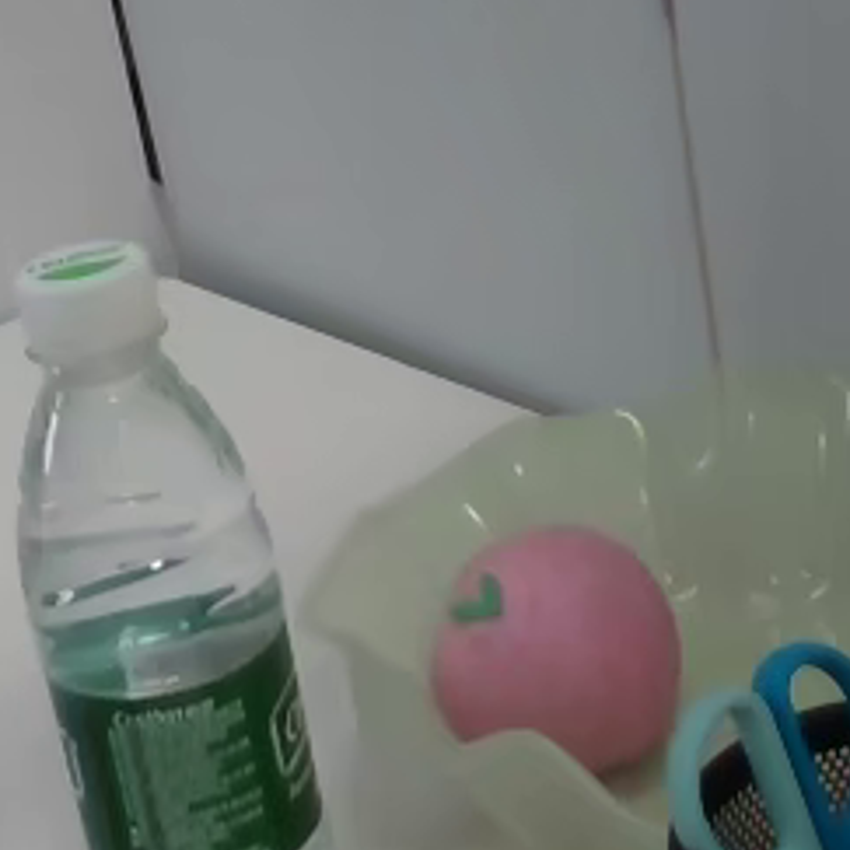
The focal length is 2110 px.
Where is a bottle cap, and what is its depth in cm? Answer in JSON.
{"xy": [89, 302], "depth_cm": 46.9}
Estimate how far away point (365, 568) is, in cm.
58.3
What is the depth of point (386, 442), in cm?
79.0
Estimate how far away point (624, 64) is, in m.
0.686
